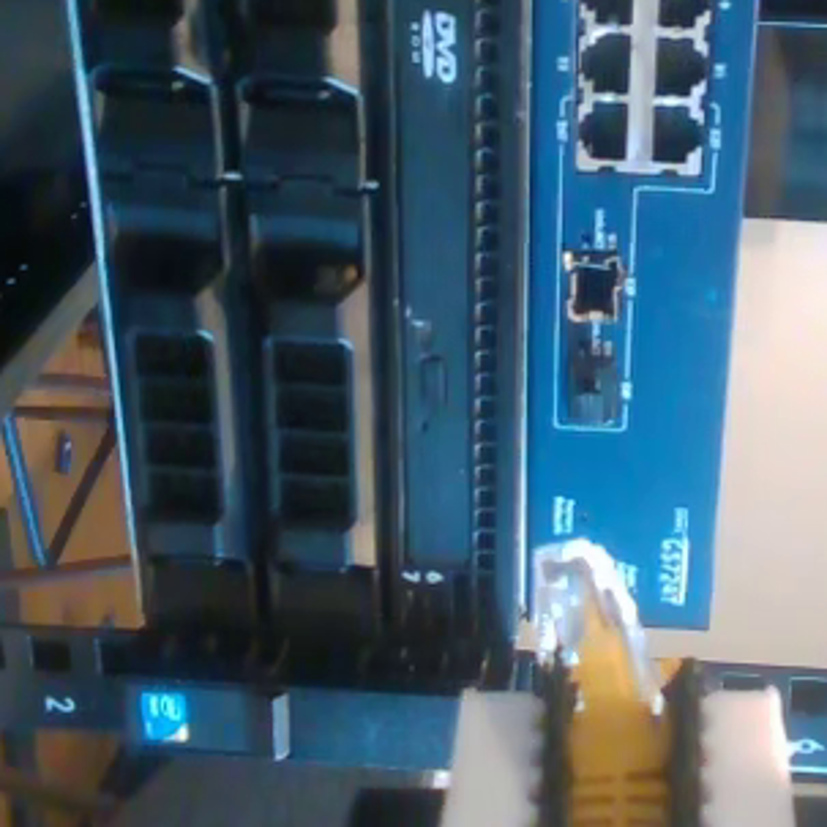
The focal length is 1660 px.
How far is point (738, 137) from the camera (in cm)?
33.5
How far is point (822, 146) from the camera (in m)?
2.861
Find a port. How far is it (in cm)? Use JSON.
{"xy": [596, 271], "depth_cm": 34.8}
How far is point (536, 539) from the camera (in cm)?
37.8
